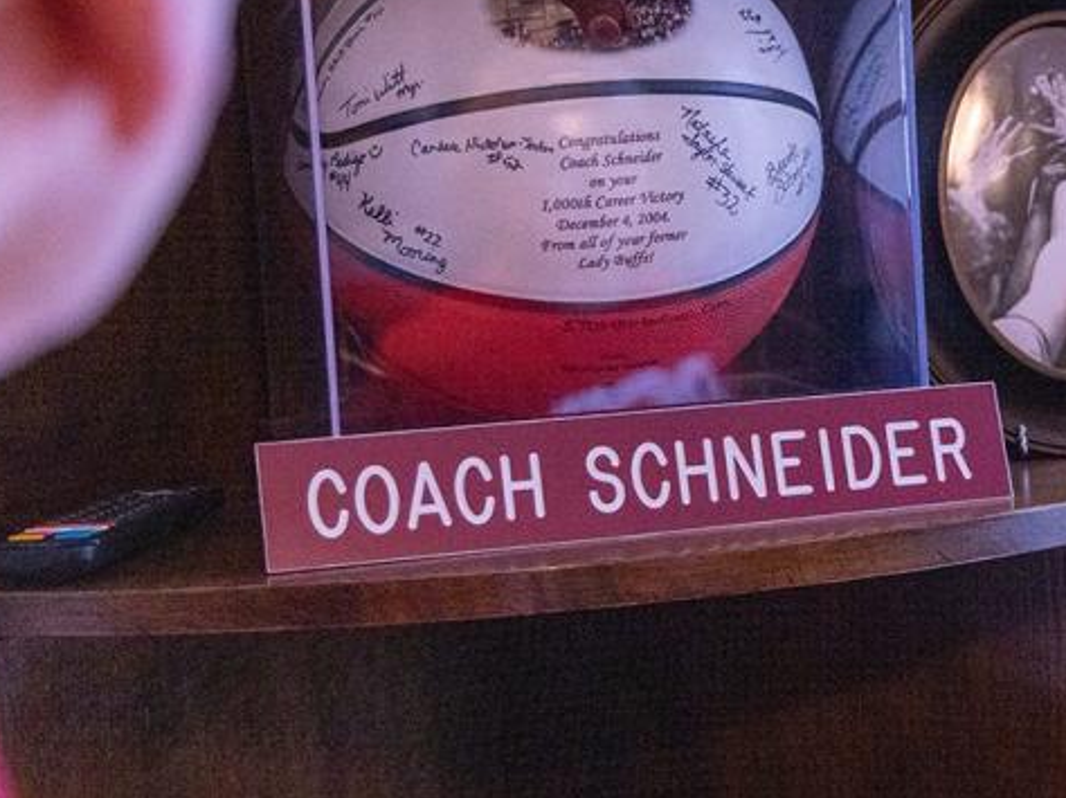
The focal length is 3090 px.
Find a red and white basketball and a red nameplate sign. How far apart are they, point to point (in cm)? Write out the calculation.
Red and white basketball: pixel (561, 151), depth ≈ 135.8 cm
Red nameplate sign: pixel (628, 473), depth ≈ 135.1 cm
Gap across the image ≈ 14.4 cm
Depth gap = 135.8 - 135.1 = 0.7 cm
Total distance = √(gap across the image² + depth gap²) = √(14.4² + 0.7²) = 14.4 cm
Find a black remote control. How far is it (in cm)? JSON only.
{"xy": [100, 533], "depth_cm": 132.7}
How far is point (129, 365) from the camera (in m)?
1.479
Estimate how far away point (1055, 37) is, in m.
1.651
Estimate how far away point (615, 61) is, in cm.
136.8
